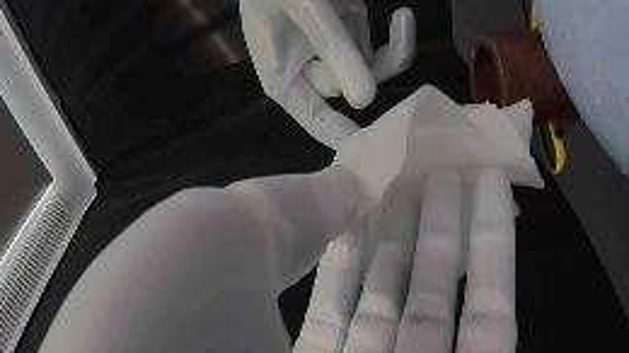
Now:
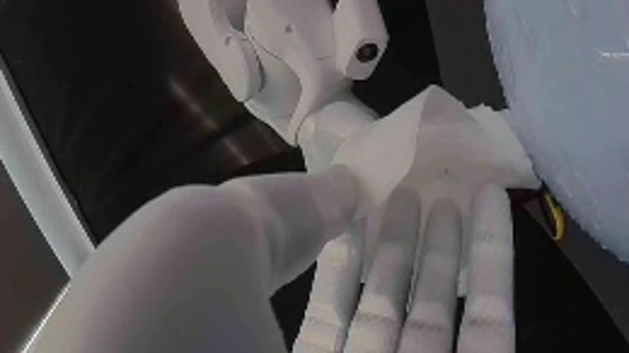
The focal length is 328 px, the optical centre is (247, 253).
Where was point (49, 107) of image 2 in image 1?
[29, 0]
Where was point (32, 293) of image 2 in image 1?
[13, 191]
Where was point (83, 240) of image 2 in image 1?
[66, 138]
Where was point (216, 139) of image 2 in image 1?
[205, 33]
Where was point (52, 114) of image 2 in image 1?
[32, 7]
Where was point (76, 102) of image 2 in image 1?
out of view
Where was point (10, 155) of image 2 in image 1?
out of view
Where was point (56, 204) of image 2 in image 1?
[37, 100]
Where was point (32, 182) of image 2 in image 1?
[12, 79]
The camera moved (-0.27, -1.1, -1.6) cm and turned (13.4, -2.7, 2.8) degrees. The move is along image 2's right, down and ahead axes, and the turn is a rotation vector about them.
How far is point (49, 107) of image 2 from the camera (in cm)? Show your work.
Same point in image 1: (29, 0)
Lens distortion: too large to triangulate
Estimated depth ≈ 124.9 cm
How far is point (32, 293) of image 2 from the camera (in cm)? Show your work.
Same point in image 1: (13, 191)
Lens distortion: too large to triangulate
Estimated depth ≈ 119.8 cm
